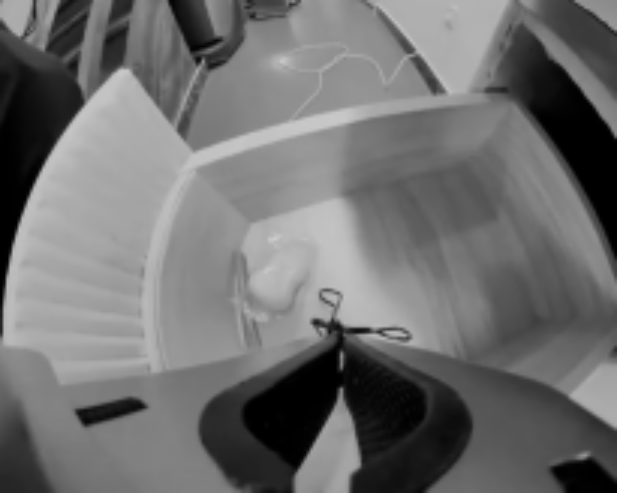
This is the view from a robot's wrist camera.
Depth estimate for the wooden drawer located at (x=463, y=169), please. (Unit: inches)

8.3 inches from the camera.

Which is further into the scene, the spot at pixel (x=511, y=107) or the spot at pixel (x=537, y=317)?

It's the spot at pixel (x=537, y=317).

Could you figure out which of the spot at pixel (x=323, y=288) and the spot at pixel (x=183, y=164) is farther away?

It's the spot at pixel (x=323, y=288).

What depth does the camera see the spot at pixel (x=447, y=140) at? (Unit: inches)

The camera is 6.7 inches from the spot at pixel (x=447, y=140).

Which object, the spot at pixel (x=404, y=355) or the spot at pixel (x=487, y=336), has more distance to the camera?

My answer is the spot at pixel (x=487, y=336).

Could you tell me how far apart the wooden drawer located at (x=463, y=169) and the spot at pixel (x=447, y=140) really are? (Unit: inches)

My estimate is 2.6 inches.

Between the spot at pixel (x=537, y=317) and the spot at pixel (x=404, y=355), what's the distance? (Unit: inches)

Best guess: 8.0 inches.

